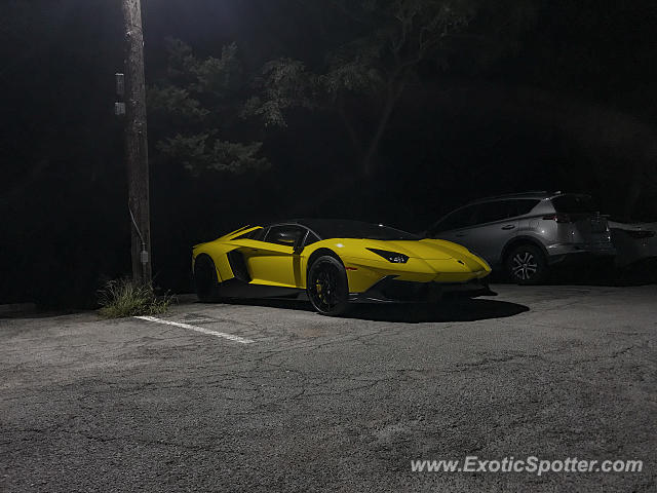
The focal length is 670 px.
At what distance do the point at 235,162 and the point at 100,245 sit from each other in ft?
12.4

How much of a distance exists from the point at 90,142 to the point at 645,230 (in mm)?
11216

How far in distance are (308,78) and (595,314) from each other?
38.3ft

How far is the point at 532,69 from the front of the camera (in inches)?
848

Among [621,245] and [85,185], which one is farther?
[85,185]

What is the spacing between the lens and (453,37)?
18.3 metres

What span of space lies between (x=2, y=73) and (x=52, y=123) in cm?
135

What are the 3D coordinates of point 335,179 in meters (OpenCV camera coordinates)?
(0.22, -2.17, 21.77)

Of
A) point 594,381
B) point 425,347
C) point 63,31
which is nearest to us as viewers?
point 594,381

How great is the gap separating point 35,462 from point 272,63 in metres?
14.9

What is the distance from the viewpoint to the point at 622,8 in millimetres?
20484

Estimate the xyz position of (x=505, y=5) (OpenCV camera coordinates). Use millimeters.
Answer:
(4526, -6153, 17234)

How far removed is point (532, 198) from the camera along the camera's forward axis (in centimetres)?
1152

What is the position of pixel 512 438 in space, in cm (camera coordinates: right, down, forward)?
(99, 103, 361)

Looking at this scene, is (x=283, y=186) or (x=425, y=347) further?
(x=283, y=186)

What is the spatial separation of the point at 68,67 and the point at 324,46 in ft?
23.0

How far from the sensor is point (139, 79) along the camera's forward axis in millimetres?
9742

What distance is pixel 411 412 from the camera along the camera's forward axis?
411 cm

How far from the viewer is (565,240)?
35.4 feet

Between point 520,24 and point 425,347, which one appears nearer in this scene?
point 425,347

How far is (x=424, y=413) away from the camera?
4.07 m

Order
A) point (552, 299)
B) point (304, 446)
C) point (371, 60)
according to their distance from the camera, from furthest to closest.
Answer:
point (371, 60)
point (552, 299)
point (304, 446)

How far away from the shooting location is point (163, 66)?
1596cm
